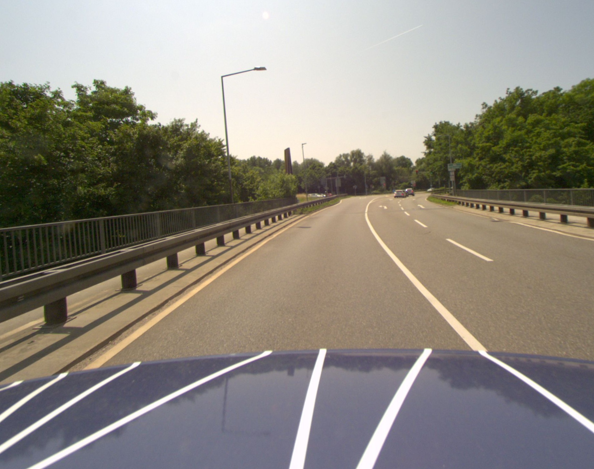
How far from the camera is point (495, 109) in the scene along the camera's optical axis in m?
48.4

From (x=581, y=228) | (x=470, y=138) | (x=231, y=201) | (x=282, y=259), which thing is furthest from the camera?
(x=470, y=138)

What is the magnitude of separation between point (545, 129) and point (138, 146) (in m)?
39.8

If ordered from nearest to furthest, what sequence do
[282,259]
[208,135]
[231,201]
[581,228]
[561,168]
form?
[282,259], [581,228], [208,135], [231,201], [561,168]

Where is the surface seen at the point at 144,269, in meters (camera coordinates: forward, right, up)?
(5.17, -2.34, -0.51)

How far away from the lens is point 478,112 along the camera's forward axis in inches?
1931

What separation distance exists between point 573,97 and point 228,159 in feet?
181

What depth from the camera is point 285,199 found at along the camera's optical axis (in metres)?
28.2

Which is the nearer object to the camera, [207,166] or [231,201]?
[207,166]

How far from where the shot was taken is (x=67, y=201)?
13143 mm

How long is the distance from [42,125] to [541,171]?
35861 millimetres

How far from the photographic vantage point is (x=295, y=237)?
38.8 feet

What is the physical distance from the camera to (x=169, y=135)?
1704 centimetres

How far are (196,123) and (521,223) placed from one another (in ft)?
66.5

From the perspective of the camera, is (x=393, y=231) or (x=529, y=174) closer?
(x=393, y=231)

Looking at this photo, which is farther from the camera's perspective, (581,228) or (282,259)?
(581,228)

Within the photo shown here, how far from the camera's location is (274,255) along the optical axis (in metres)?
8.64

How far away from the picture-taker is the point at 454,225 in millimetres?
11693

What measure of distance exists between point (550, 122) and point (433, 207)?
24247mm

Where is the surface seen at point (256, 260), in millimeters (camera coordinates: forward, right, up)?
(7982, -974, -609)

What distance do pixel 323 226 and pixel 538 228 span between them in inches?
307

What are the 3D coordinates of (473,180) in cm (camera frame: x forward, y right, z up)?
(3321, 2022, 604)

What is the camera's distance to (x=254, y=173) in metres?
32.3
